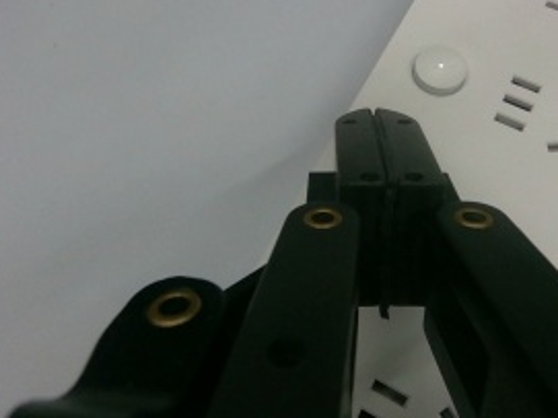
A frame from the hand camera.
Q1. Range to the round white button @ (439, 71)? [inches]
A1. Its depth is about 4.8 inches.

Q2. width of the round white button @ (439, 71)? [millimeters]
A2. Around 15 millimeters, I'd say.

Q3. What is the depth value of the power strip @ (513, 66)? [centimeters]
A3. Estimated at 12.4 centimeters.

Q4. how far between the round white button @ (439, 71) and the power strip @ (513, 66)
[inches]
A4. Estimated: 0.8 inches.

